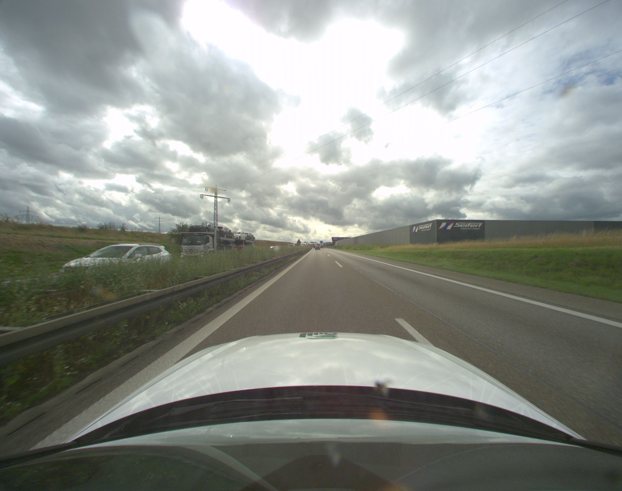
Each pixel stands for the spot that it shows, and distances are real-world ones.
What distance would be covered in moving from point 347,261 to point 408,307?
1646 cm

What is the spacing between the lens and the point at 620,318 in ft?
15.2

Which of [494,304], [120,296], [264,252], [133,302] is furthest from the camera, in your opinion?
[264,252]

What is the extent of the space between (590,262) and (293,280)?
12304mm

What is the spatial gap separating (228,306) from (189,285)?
3.92 ft

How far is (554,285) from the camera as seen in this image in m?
8.31

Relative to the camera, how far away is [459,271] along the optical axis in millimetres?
13143

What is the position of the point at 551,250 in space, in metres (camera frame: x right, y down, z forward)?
(12.07, 0.32, 11.89)

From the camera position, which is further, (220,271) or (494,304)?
(220,271)

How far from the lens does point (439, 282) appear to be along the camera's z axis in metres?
9.33

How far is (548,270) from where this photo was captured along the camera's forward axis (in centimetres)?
1070

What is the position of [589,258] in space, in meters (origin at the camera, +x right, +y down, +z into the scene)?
(11.41, 0.59, 9.70)

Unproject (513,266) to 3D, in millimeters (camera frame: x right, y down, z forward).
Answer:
(10575, 1210, 12425)

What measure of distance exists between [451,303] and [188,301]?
6.34 meters

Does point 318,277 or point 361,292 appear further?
point 318,277

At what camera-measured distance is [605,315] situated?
4.82m

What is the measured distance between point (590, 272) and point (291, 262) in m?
18.4

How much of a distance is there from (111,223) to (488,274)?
43.7 meters

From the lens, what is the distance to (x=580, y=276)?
9.21m

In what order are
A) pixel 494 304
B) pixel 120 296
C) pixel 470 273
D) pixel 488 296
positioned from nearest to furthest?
pixel 120 296, pixel 494 304, pixel 488 296, pixel 470 273

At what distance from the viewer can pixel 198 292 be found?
20.8ft

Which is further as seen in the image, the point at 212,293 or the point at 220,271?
the point at 220,271

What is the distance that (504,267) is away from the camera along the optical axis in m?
12.9
